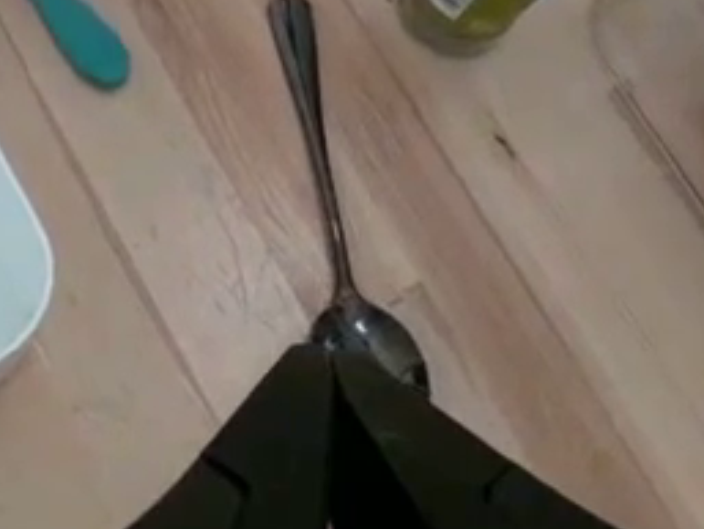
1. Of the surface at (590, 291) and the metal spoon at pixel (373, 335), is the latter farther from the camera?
No
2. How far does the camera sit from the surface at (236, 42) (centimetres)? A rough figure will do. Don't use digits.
Thirty-three centimetres
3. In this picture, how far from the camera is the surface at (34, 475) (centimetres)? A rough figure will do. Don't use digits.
Twenty-seven centimetres
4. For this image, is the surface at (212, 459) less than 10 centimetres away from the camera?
Yes
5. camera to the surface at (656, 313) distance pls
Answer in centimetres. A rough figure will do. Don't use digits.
Thirty-five centimetres
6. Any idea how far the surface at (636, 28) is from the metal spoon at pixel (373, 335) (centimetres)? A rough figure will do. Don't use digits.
Eighteen centimetres
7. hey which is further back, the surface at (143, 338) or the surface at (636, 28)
The surface at (636, 28)
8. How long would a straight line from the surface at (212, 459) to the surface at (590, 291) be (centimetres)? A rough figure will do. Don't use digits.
Twenty-eight centimetres
